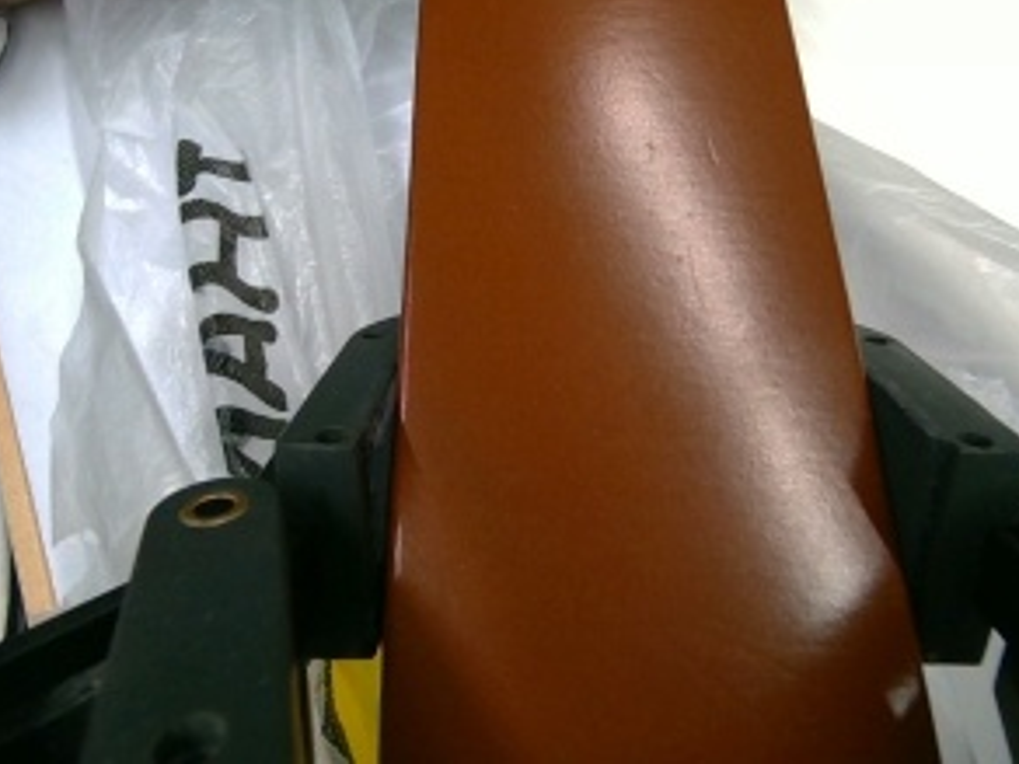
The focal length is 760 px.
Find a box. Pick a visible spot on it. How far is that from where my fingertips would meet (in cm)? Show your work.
Where the fingertips would meet: pixel (610, 389), depth ≈ 11.2 cm
Box: pixel (615, 361), depth ≈ 8.5 cm
Forward = object depth - fingertip depth = 8.5 - 11.2 = -2.7 cm
Right of the fingertips ≈ -0.1 cm
Down from the fingertips ≈ -0.5 cm
Distance = √(forward² + right² + down²) = √((-2.7)² + (-0.1)² + (-0.5)²) = 2.7 cm
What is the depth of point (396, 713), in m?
0.070
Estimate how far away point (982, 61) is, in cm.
24.5
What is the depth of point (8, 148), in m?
0.239
